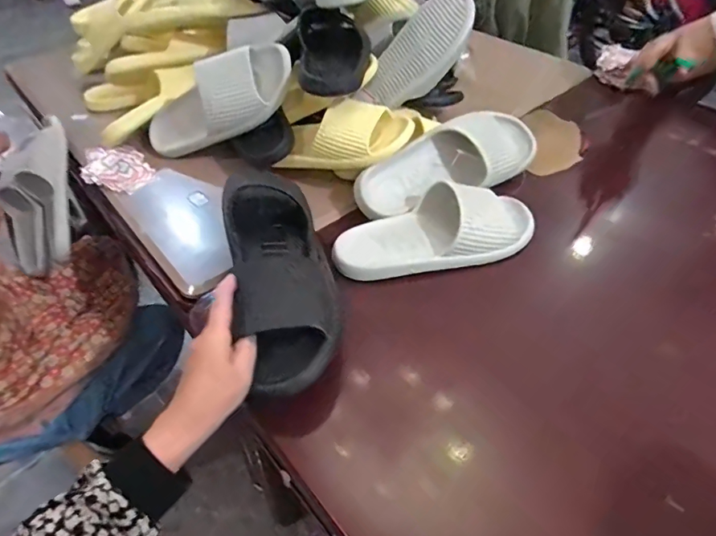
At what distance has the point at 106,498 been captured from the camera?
1.102ft

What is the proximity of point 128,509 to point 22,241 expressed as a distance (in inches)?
28.97

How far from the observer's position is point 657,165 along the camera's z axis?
78.6cm

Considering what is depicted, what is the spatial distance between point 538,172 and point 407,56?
0.926 ft

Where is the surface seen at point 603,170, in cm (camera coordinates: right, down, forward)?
(39.6, -15.8, 77.5)

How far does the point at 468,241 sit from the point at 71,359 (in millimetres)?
693

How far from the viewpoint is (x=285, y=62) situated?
68.2 centimetres

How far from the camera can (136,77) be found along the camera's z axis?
0.823 meters

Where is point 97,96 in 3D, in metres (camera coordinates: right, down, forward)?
(-0.497, -0.327, 0.835)

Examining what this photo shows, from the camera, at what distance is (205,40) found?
0.819 meters

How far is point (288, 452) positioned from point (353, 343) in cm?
17.8

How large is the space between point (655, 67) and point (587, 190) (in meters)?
0.204

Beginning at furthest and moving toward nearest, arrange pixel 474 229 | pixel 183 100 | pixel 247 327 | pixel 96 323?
1. pixel 96 323
2. pixel 183 100
3. pixel 474 229
4. pixel 247 327

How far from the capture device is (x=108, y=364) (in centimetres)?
80.5

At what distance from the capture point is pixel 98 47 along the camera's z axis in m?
0.960

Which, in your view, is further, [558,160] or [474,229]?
[558,160]

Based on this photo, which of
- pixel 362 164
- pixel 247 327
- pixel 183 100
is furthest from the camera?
pixel 183 100

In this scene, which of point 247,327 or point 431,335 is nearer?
point 247,327

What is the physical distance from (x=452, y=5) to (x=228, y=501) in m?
1.123

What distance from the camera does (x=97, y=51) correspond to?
38.05 inches

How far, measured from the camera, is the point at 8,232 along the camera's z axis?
2.633 feet

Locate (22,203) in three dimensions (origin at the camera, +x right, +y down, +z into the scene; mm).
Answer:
(-628, -121, 807)

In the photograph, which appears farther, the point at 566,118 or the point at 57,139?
the point at 566,118
